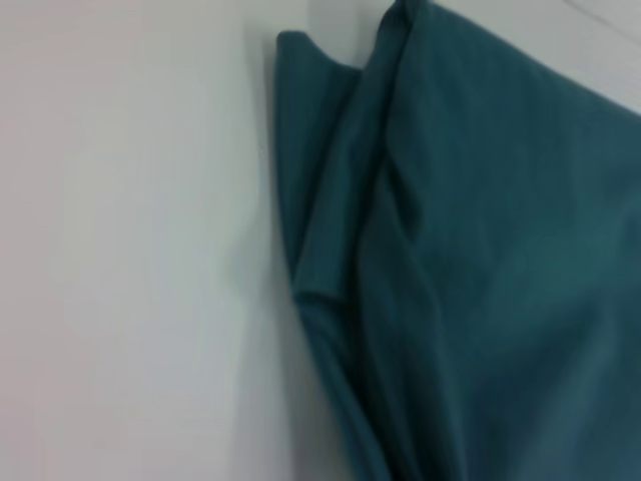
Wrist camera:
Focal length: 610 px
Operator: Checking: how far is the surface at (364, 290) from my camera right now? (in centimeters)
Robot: It's about 23.5 cm away.
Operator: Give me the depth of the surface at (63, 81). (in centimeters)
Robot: Its depth is about 20.7 cm.
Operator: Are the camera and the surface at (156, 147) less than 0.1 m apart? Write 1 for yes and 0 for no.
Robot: 0
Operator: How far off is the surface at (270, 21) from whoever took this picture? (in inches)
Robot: Somewhere near 10.6 in.
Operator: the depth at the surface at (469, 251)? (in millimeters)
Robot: The camera is 266 mm from the surface at (469, 251).
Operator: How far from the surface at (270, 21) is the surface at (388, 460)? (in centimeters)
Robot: I'd say 18.7 cm.
